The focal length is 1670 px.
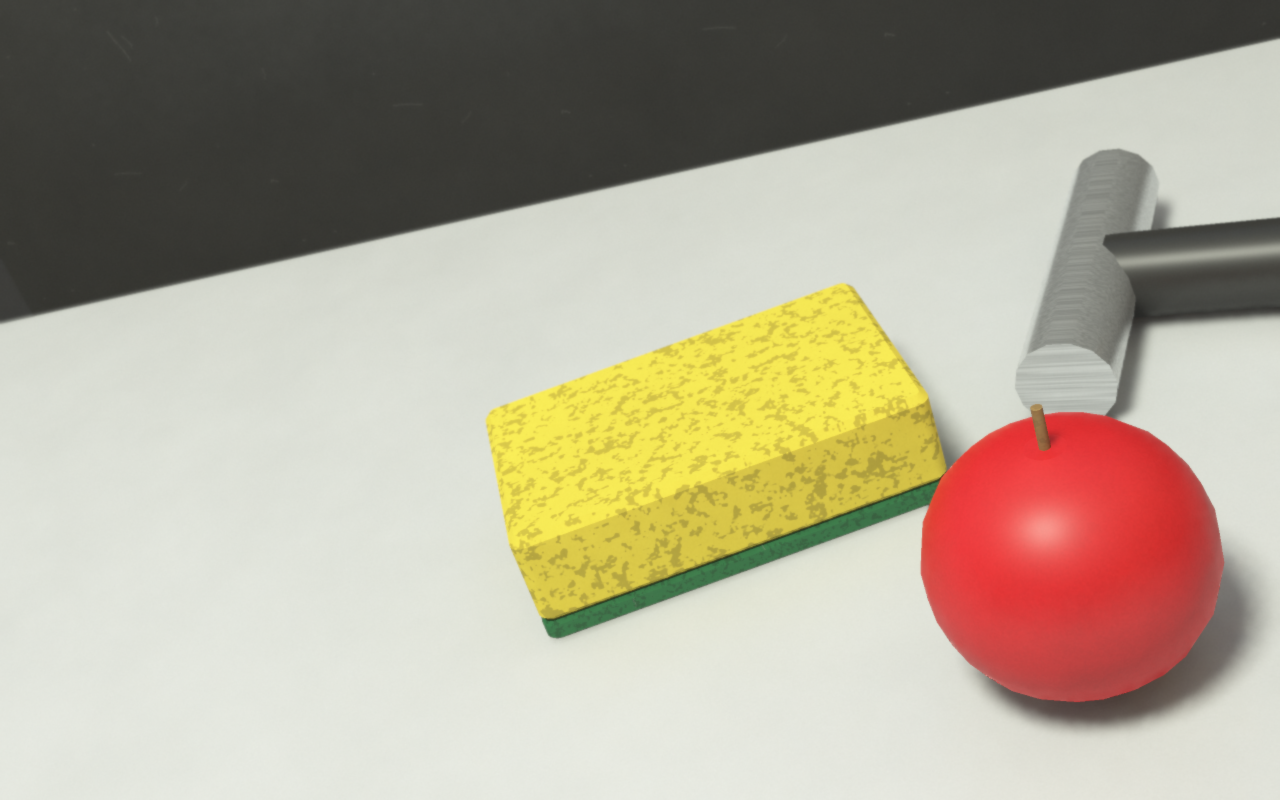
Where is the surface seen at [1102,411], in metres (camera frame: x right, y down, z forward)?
(0.123, 0.003, 0.444)

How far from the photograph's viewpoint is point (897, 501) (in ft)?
1.43

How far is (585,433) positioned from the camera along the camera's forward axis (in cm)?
45.8

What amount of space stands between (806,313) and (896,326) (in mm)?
55

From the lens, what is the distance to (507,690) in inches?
16.87

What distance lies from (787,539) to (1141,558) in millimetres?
122

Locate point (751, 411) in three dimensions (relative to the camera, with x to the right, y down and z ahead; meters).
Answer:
(0.029, 0.003, 0.442)

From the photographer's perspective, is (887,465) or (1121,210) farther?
(1121,210)

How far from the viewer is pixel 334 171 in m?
0.90

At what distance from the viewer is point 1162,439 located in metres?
0.43

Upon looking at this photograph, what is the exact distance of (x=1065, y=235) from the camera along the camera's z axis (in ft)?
1.60

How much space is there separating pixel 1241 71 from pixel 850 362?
0.795 feet

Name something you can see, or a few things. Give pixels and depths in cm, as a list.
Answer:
- sponge (711, 458): 42.8 cm

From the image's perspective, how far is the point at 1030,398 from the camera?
449mm

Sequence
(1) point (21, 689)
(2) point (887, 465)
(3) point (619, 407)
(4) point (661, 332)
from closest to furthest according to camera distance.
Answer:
(2) point (887, 465) < (3) point (619, 407) < (1) point (21, 689) < (4) point (661, 332)

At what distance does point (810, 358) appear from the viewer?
455mm

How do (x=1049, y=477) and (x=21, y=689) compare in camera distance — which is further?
(x=21, y=689)

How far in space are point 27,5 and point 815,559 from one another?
61.9 cm
